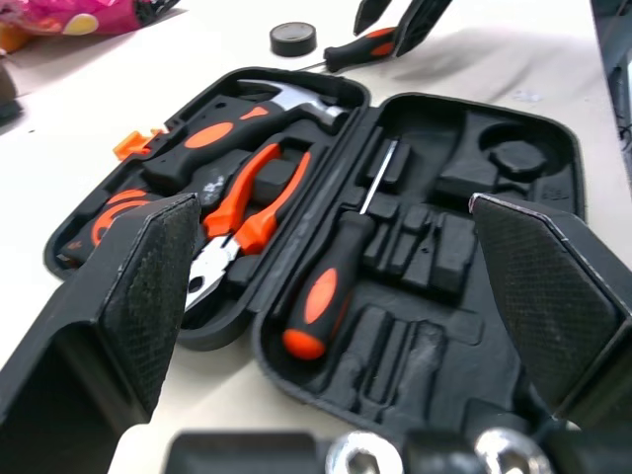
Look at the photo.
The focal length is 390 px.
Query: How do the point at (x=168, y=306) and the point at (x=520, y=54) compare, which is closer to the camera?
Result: the point at (x=168, y=306)
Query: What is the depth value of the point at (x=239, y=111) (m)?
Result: 0.304m
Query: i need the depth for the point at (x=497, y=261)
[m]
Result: 0.089m
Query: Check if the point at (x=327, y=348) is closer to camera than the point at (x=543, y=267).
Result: no
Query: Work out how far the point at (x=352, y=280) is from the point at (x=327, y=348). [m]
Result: 0.038m
